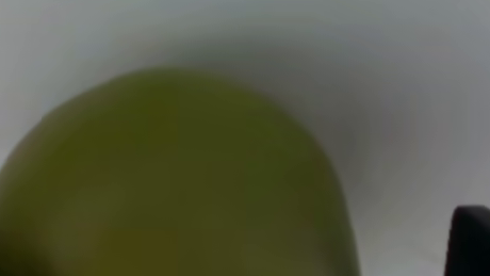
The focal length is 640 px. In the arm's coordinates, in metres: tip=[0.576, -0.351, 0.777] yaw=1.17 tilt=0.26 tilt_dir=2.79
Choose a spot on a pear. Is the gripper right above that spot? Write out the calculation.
Pear: pixel (167, 204)
Spot straight below the gripper: (201, 245)
Gap right in the image ≈ -0.006 m
Gap up in the image ≈ 0.012 m
Image right, in the arm's axes = (cos(yaw), sin(yaw)) = (cos(1.17), sin(1.17)) = (0.390, 0.921)
Image up, in the arm's axes = (-sin(yaw), cos(yaw)) = (-0.921, 0.390)
Move = gap right × image right + gap up × image up = -0.006 × (0.390, 0.921) + 0.012 × (-0.921, 0.390) = (-0.013, -0.001) m
New position = tip + move = (0.576, -0.351) + (-0.013, -0.001) = (0.563, -0.352) m
Length of the move = √((-0.013)² + (-0.001)²) = 0.013 m
Lined up (within 0.02 m)? 0.013 < 0.02, so yes
